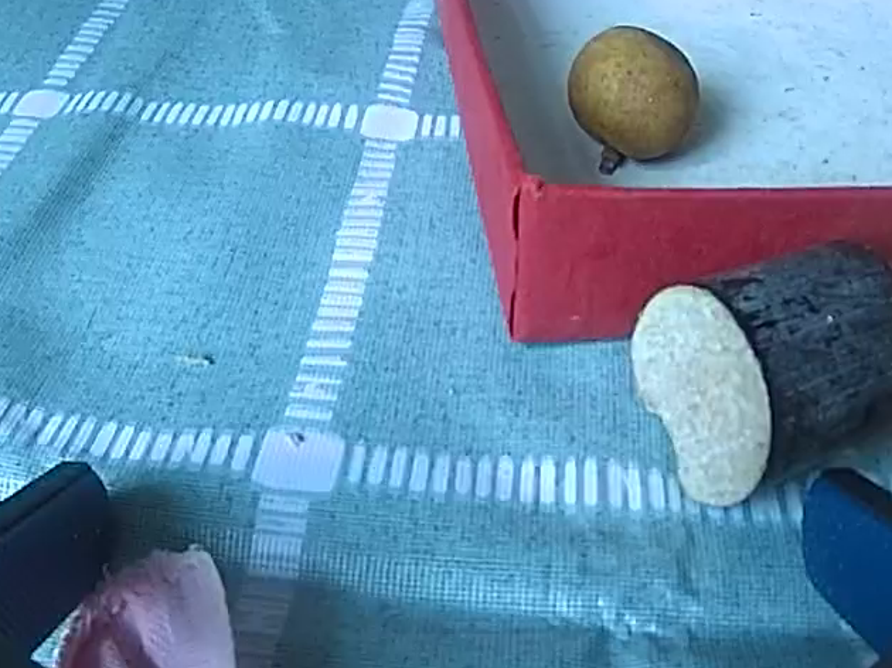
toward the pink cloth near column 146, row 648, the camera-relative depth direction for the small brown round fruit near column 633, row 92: closer
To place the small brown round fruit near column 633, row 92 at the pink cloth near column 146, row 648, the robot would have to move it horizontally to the left in the image.
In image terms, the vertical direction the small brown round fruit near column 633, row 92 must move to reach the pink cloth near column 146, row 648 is down.
